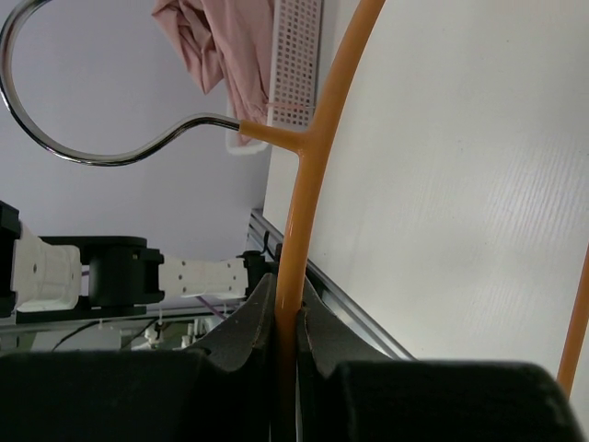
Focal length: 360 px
| the point at <564, 113> range from camera | 290 mm |
| the point at <340, 228> depth value | 589 mm |
| less depth (the point at <166, 239> vs the point at <575, 269>) | the point at <575, 269> |
| the point at <352, 153> depth (from camera) | 558 mm |
| depth order the point at <207, 158> vs the point at <323, 47> - farther | the point at <207, 158> |
| measured distance the point at <564, 113> to the point at <340, 228> | 347 mm |
